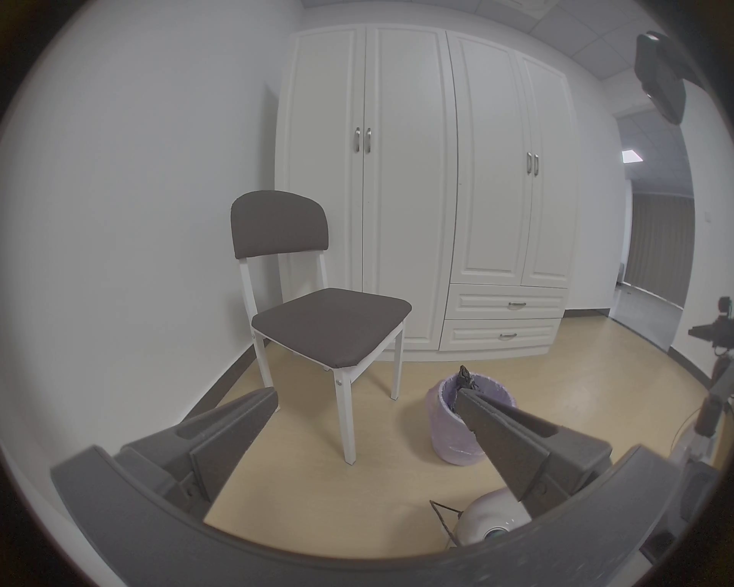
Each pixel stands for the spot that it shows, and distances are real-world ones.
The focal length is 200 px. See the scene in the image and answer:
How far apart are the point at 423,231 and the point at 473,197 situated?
275mm

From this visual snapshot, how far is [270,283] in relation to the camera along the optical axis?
1.151 meters

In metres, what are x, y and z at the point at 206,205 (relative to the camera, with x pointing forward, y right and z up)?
(0.625, -0.648, 0.359)

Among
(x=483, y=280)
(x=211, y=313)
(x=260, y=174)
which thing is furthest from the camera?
(x=260, y=174)

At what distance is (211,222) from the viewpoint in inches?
26.23

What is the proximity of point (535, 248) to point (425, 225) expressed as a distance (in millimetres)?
589

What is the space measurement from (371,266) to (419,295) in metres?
0.260

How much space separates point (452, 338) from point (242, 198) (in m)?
1.054

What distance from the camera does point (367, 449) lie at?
21.85 inches

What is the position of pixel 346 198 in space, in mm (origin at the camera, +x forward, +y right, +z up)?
(779, -85, 403)

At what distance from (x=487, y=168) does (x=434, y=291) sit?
61.0cm

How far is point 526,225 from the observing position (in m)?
0.755

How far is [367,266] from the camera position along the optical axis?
86.9 cm

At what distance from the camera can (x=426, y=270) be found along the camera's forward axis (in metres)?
0.859

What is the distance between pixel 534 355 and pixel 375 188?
1.329 metres

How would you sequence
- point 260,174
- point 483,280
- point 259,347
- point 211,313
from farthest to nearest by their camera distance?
point 260,174 > point 483,280 > point 211,313 > point 259,347

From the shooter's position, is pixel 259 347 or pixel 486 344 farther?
pixel 486 344

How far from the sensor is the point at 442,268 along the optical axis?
0.849 metres

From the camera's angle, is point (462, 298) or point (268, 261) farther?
point (268, 261)

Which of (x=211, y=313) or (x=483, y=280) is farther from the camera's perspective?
(x=483, y=280)

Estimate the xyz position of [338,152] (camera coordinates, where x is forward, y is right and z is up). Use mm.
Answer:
(716, -115, 594)

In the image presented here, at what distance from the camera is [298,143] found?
2.320ft

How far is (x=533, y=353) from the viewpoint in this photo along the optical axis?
97.5cm
